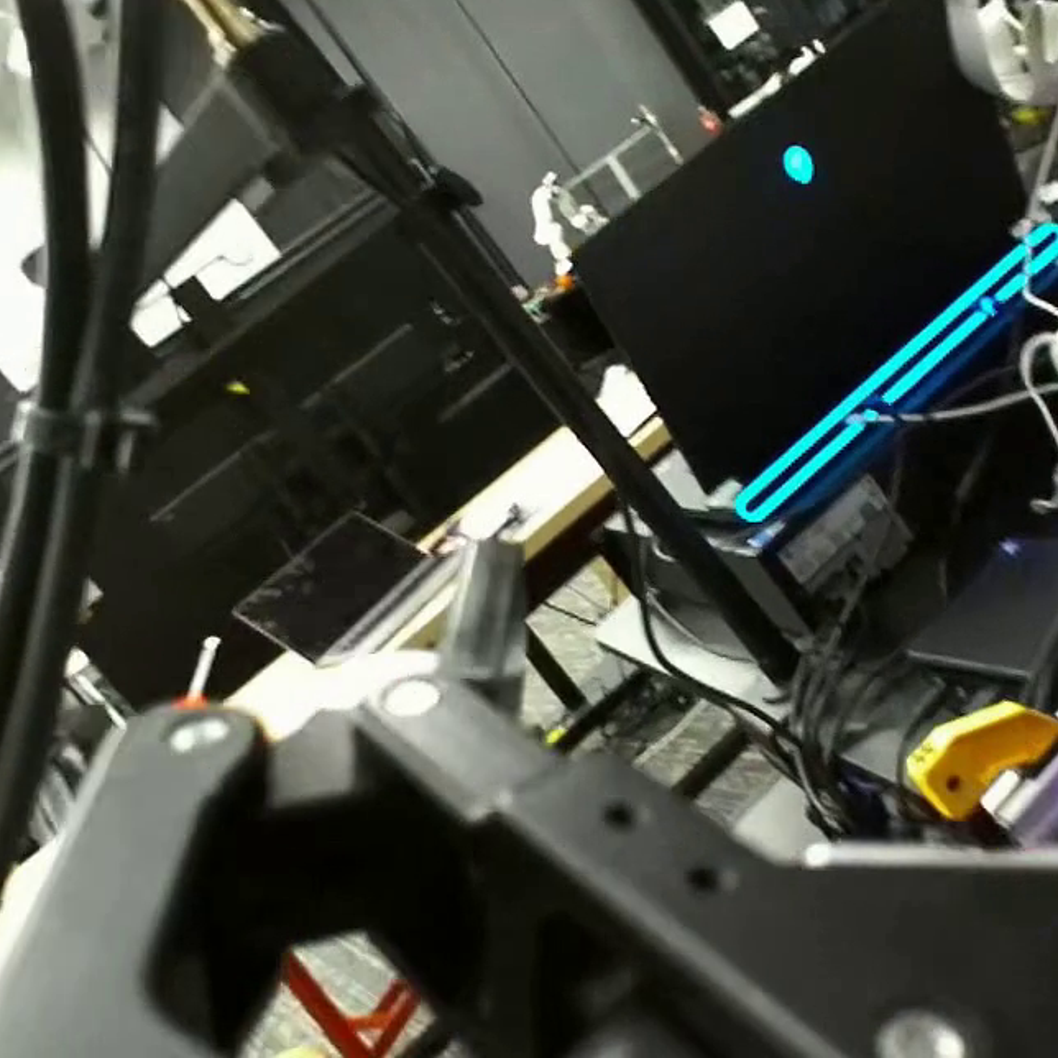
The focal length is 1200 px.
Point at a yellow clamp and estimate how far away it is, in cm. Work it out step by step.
Pixel: (1006, 735)
Endpoints: (922, 794), (1036, 710)
Size in the image = √((1036 − 922)² + (794 − 710)²) = 142 px
Actual size ≈ 7.0 cm
Distance from the camera = focal length × actual size / size in the image = 1200 × 7.0 / 142 = 59.2 cm
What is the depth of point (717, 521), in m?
0.954
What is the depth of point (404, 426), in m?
2.665
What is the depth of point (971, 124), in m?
0.959
